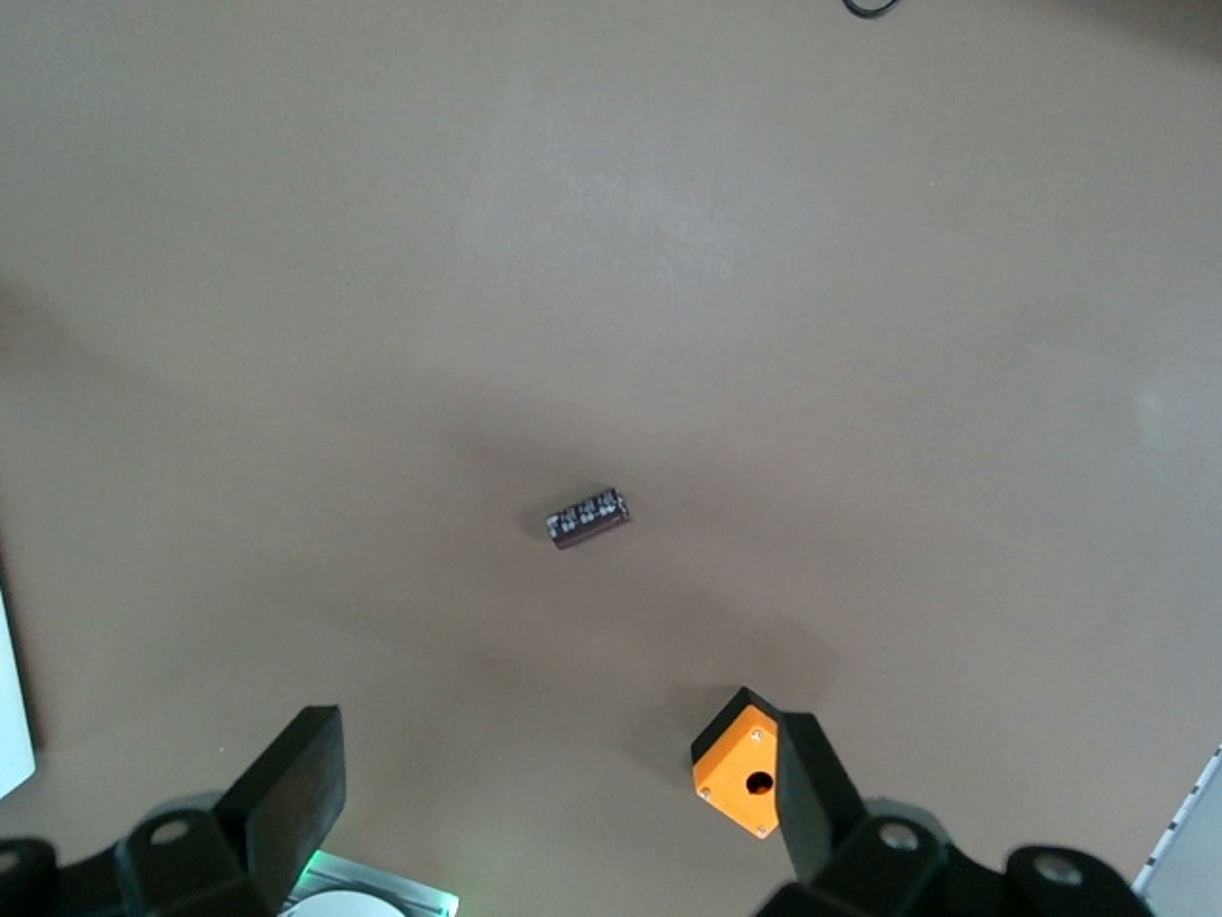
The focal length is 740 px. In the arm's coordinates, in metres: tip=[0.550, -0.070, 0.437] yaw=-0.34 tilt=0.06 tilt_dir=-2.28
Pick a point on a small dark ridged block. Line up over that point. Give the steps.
Small dark ridged block: at (589, 514)
Where the gripper would land: (609, 441)
Offset right in the image ≈ -0.015 m
Offset up in the image ≈ -0.055 m
Image right, in the arm's axes = (cos(yaw), sin(yaw)) = (cos(-0.34), sin(-0.34)) = (0.943, -0.333)
Image up, in the arm's axes = (-sin(yaw), cos(yaw)) = (0.333, 0.943)
Move = offset right × image right + offset up × image up = -0.015 × (0.943, -0.333) + (-0.055) × (0.333, 0.943) = (-0.032, -0.047) m
Goal = tip + move = (0.550, -0.070) + (-0.032, -0.047) = (0.518, -0.117) m
Distance to move = √((-0.032)² + (-0.047)²) = 0.057 m
Lined up before moving (within 0.02 m)? 0.057 ≥ 0.02, so no
